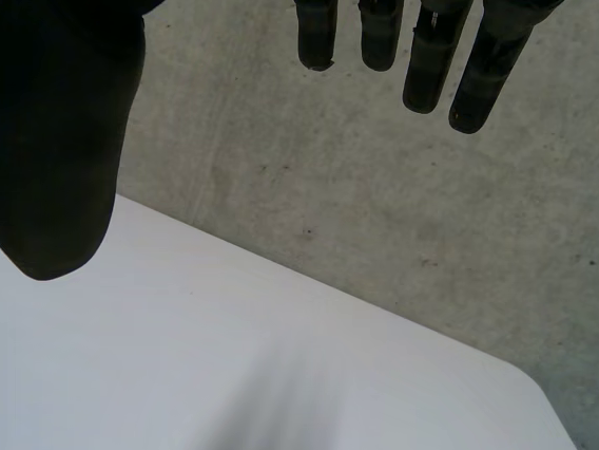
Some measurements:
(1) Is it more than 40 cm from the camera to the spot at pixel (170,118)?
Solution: yep
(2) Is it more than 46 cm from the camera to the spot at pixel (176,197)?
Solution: yep
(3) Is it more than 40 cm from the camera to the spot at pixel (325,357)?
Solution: yep
